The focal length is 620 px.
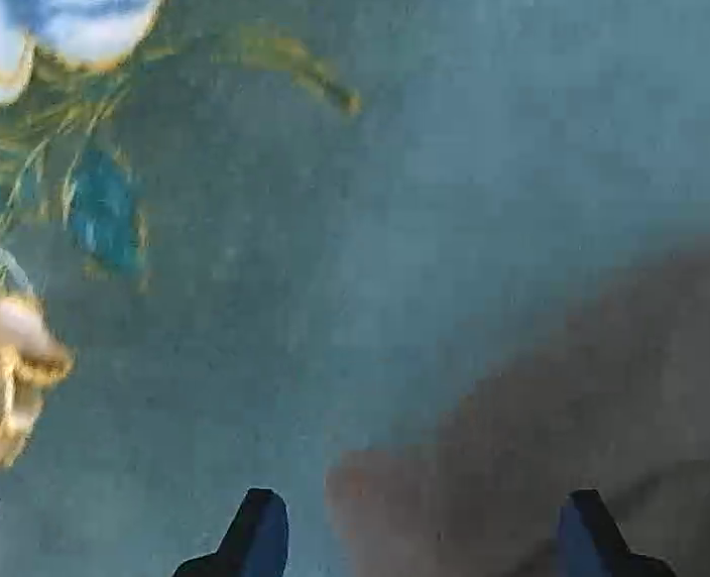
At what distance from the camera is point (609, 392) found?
0.181 m

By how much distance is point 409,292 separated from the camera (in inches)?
7.93

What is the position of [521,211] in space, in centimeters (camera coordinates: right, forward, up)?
(5.2, 18.8, 2.5)

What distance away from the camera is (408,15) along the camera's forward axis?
19.7 centimetres

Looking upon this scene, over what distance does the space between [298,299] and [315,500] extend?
0.073m

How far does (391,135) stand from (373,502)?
124 mm

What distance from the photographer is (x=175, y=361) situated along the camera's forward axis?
0.751 feet

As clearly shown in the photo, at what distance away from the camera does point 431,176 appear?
7.78 inches

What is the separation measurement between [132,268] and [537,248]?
0.151 m

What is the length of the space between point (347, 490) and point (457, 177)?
113 millimetres

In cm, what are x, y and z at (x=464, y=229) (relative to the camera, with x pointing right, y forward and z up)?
(3.5, 19.5, 1.9)

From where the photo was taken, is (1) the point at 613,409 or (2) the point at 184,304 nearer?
(1) the point at 613,409

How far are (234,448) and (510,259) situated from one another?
121mm

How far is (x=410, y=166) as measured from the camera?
0.200 meters

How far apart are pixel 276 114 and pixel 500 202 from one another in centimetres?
8.5

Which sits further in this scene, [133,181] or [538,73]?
[133,181]

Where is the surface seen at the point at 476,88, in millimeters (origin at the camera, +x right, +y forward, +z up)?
(38, 191, 66)

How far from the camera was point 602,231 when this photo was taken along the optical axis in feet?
0.592

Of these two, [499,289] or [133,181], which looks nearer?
[499,289]

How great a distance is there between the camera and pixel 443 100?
195mm

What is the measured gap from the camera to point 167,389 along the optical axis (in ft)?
0.757
